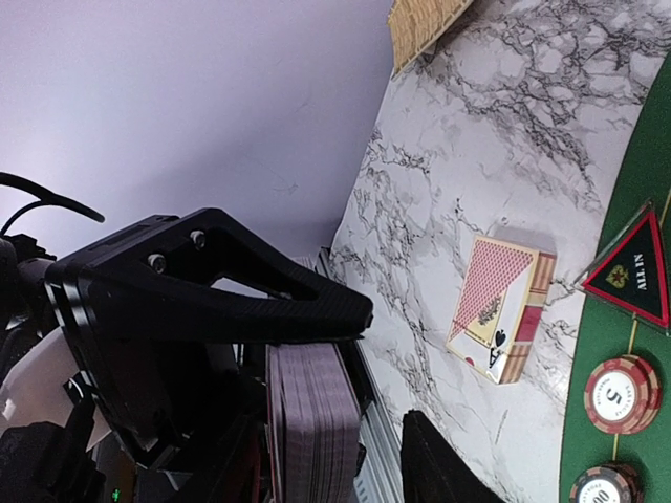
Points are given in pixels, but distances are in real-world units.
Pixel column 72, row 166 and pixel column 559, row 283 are 63 cm apart.
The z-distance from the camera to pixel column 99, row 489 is 8 cm.
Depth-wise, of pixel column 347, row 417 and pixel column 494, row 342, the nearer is pixel column 347, row 417.
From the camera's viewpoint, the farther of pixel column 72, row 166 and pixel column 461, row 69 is pixel column 72, row 166.
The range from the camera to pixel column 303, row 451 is 7 cm.
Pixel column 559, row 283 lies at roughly 19 cm from the camera.
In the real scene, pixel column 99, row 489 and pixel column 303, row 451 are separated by 8 cm, point to point.
